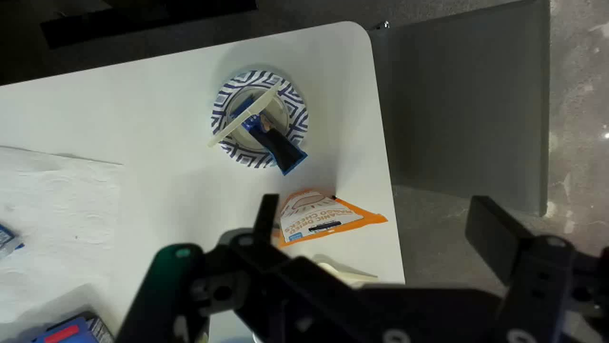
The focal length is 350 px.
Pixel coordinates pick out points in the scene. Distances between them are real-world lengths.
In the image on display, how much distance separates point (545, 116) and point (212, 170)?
0.601 meters

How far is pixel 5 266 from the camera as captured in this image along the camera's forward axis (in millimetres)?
536

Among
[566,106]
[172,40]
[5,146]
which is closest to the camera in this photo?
[5,146]

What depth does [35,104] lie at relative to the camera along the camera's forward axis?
1.634ft

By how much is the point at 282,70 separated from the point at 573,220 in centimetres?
206.3

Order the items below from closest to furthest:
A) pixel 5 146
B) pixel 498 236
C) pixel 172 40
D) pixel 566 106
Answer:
pixel 498 236
pixel 5 146
pixel 172 40
pixel 566 106

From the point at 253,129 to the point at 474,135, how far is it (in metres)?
0.490

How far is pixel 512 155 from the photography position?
0.696m

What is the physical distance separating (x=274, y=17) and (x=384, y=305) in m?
1.363

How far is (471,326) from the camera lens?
8.3 centimetres

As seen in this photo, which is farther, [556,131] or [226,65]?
[556,131]

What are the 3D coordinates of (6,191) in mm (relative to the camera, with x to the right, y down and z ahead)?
(-440, 28, 513)

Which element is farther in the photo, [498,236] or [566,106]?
[566,106]

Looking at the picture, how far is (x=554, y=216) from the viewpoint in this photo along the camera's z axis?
188.3 cm

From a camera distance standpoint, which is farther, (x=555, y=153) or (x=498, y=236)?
(x=555, y=153)

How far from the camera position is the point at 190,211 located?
585 mm

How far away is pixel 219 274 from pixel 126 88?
50.0cm

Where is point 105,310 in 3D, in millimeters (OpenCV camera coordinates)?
(-339, 233, 589)

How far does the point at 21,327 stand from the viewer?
563 mm

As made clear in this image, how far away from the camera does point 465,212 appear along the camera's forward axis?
1741 mm

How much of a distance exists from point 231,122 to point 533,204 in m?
0.603

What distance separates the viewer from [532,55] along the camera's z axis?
615 mm

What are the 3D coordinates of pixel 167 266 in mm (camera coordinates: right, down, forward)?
(-40, 27, 101)
